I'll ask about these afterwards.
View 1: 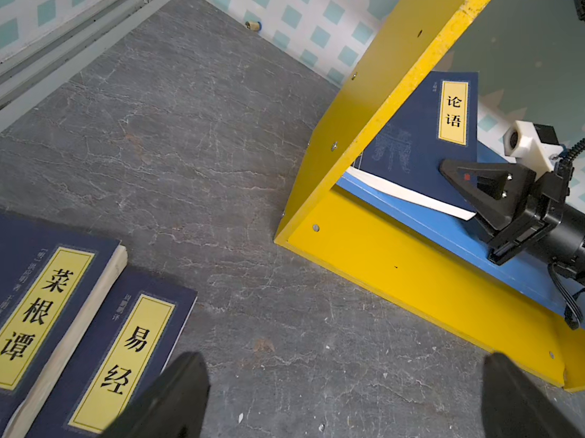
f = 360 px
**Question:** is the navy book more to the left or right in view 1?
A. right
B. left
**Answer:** A

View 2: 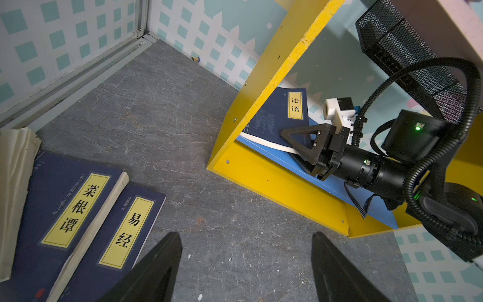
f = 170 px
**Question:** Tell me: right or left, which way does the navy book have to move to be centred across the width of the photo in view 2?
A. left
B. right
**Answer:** B

